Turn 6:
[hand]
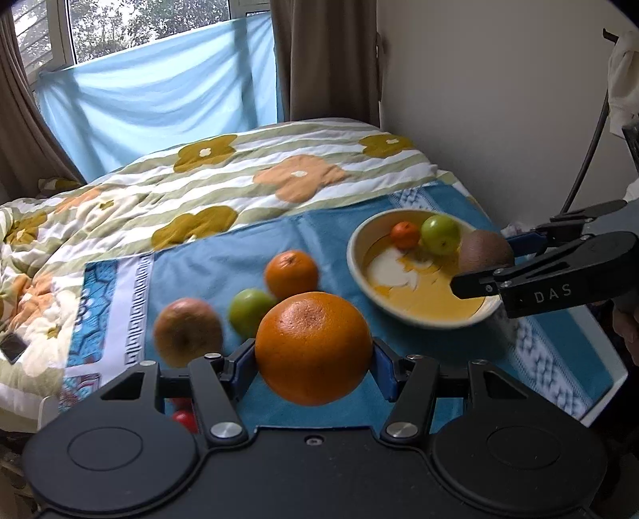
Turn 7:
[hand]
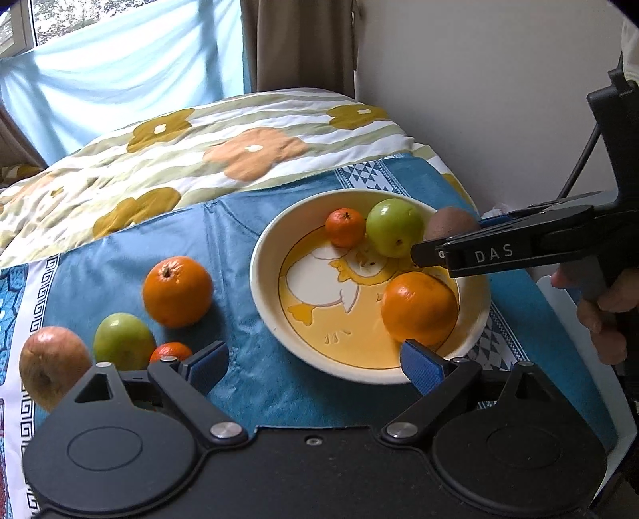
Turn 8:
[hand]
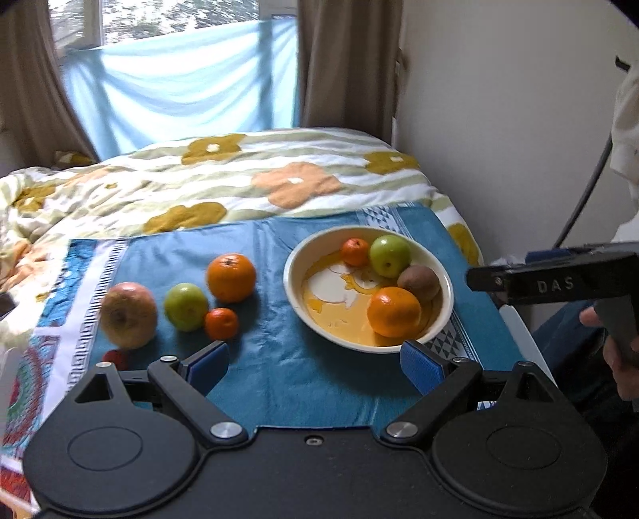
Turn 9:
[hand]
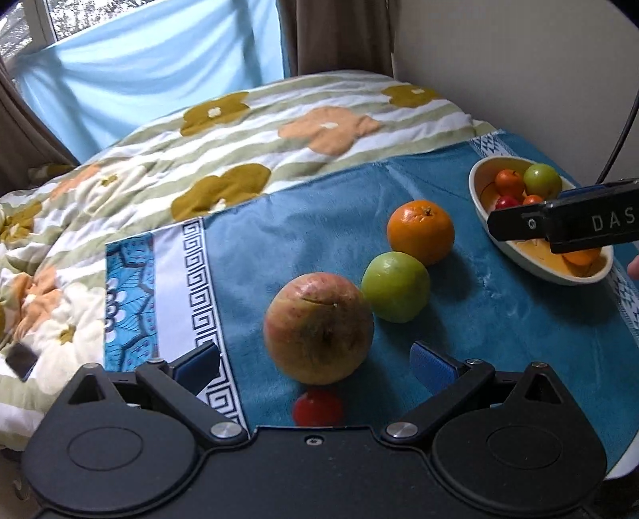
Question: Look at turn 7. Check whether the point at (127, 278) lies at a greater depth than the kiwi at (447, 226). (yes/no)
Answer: Yes

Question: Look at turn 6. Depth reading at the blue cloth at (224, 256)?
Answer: About 403 millimeters.

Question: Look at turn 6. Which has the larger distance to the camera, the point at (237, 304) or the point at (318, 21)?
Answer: The point at (318, 21), by depth.

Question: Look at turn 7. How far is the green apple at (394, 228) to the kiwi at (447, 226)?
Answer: Approximately 52 millimeters.

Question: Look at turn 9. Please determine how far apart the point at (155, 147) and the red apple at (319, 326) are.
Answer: The distance is about 1011 millimeters.

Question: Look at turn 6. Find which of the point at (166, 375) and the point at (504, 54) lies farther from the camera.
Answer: My answer is the point at (504, 54).

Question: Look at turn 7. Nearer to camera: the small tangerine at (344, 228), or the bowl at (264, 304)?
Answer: That would be the bowl.

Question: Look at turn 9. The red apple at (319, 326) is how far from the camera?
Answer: It's 170 millimeters away.

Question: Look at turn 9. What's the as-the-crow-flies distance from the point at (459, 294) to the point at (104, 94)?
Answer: It comes to 1611 millimeters.

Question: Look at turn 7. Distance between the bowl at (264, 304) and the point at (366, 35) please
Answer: Looks like 1377 millimeters.

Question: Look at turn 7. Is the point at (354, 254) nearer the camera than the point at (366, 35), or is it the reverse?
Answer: That would be the point at (354, 254).

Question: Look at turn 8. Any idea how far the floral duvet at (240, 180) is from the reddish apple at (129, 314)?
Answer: Around 769 millimeters, point to point.

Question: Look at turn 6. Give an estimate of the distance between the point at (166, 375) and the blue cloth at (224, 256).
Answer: approx 326 millimeters

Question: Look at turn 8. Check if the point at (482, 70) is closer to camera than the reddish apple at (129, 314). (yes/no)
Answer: No

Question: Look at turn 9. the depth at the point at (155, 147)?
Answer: Roughly 863 millimeters.

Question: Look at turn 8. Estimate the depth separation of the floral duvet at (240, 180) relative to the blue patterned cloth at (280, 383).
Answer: The floral duvet at (240, 180) sits 660 millimeters further back.

